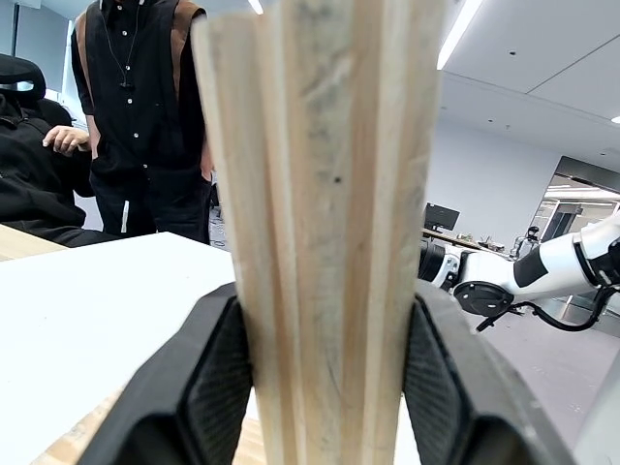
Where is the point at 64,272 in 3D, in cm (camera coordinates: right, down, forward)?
(-36.6, 2.3, 42.0)

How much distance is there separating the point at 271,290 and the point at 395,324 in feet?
0.105

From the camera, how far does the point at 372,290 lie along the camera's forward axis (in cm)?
7.0

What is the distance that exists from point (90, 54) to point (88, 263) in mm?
808

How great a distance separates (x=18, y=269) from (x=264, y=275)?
509mm

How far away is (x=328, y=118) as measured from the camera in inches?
2.25

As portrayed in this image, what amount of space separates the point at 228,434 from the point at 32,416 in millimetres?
264

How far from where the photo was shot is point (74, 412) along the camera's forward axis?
237 mm

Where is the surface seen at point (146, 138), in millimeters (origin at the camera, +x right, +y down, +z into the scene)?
(-534, -363, 904)

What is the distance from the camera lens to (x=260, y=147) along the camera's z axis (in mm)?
63

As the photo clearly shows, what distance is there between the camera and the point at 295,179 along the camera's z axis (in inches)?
2.48

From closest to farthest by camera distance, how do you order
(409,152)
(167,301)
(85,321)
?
(409,152), (85,321), (167,301)

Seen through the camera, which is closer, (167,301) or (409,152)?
(409,152)

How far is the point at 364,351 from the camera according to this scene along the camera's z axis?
0.075m

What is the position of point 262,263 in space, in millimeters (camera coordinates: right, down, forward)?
(-14, 2, 70)

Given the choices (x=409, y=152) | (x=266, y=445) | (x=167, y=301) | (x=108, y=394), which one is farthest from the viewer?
(x=167, y=301)

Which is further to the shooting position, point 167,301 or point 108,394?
point 167,301

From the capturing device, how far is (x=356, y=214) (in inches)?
2.53

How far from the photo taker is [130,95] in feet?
2.903

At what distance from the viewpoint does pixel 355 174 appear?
0.062 meters

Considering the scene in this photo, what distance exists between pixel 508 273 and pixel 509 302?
3.7 centimetres

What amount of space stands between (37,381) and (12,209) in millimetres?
1007

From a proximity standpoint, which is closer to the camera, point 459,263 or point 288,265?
point 288,265
